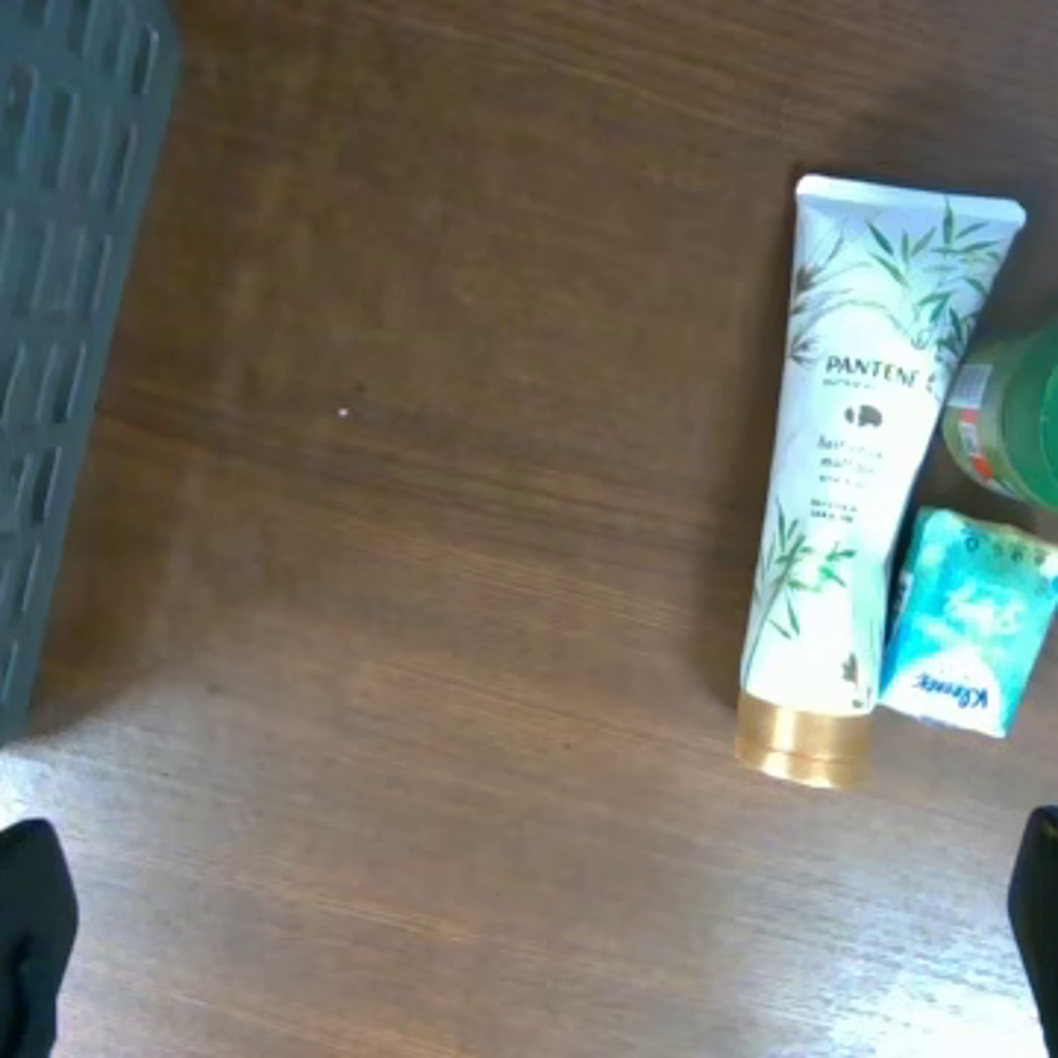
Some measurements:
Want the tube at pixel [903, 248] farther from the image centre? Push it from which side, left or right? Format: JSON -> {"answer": "left"}
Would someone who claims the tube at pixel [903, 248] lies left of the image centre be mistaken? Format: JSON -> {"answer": "yes"}
